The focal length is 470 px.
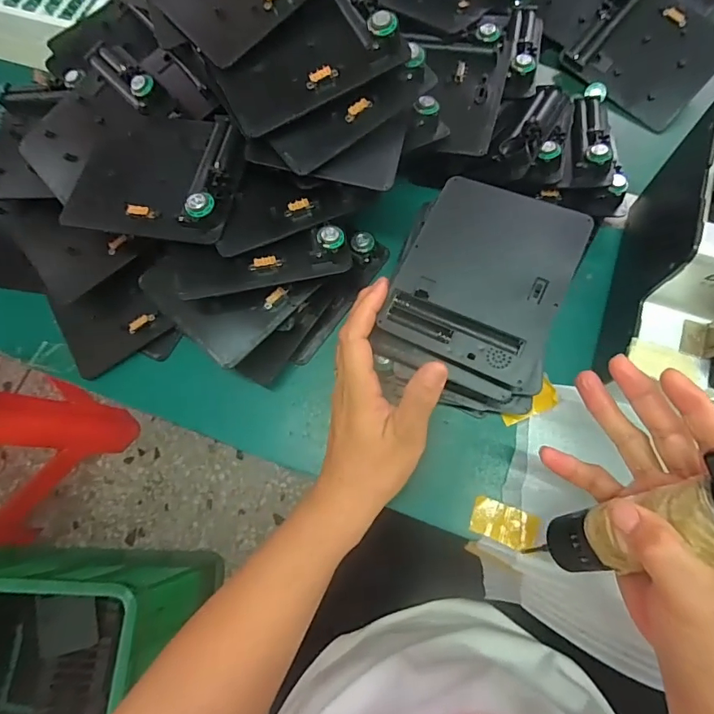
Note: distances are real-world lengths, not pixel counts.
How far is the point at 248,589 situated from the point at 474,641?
0.239 meters

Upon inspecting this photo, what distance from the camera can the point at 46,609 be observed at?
96.3cm

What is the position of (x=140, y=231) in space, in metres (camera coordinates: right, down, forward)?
(-0.161, -0.096, 0.357)

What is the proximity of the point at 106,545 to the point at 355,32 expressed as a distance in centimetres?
118.1

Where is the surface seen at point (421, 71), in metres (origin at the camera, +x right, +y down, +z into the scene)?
(0.049, -0.215, 0.327)

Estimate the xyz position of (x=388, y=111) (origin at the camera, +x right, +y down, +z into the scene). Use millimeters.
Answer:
(25, -188, 338)

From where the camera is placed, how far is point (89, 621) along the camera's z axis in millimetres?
978

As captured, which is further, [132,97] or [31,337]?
[31,337]

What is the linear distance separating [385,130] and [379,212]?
95 mm

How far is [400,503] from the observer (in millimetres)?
375

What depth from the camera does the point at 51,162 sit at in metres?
0.423

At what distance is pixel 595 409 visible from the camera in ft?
0.977

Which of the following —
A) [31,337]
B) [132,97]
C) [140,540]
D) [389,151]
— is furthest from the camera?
[140,540]

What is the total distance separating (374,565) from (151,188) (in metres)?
0.411

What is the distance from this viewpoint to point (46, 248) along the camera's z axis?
0.419 meters

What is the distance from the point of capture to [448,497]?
0.373m

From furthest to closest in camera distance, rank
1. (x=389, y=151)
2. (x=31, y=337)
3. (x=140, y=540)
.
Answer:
(x=140, y=540) > (x=31, y=337) > (x=389, y=151)

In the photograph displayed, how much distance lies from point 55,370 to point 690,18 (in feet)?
2.261

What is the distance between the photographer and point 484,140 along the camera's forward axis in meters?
0.362

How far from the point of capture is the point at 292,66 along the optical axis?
32.5cm

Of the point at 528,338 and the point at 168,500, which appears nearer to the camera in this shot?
the point at 528,338

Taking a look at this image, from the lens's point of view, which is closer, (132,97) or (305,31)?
(305,31)

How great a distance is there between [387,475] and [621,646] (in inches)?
8.35
